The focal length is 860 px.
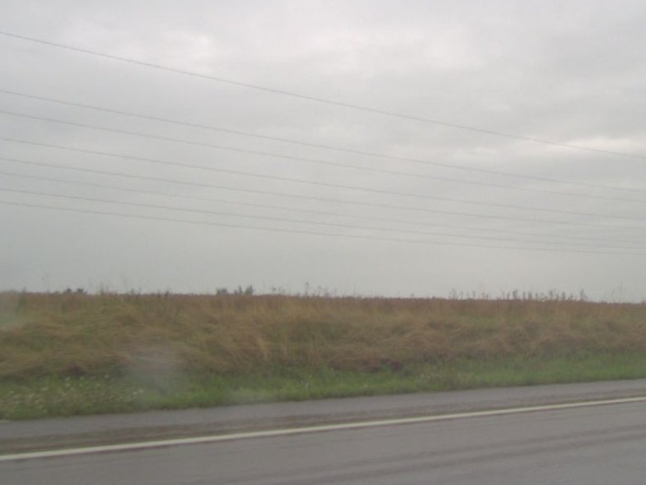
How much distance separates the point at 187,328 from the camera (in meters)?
19.6

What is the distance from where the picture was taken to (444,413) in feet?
42.6

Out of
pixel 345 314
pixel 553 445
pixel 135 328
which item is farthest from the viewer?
pixel 345 314

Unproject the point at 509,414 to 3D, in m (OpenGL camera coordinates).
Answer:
(2.79, -2.46, -12.53)

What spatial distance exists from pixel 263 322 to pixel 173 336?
112 inches

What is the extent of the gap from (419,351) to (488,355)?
216cm

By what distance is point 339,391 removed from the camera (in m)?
16.4

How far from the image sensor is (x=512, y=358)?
22860mm

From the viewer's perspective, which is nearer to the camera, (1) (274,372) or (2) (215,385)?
(2) (215,385)

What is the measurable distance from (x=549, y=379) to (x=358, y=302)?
10446 millimetres

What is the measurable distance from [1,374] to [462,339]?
12.1 metres

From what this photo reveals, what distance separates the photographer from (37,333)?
17807 mm

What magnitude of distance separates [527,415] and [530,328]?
13264 mm

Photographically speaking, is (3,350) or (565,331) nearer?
(3,350)

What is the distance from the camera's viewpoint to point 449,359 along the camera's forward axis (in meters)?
21.9

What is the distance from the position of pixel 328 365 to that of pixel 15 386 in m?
6.83

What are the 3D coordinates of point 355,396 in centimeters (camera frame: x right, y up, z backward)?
(63, -279, -1611)

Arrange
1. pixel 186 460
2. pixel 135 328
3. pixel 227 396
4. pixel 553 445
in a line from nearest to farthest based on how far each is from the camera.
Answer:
pixel 186 460, pixel 553 445, pixel 227 396, pixel 135 328

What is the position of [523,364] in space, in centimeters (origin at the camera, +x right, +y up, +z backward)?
(538, -312, -2250)

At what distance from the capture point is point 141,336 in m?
18.4

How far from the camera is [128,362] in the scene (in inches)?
689

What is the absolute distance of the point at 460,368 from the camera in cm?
2147

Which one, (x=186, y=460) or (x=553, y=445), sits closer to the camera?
(x=186, y=460)
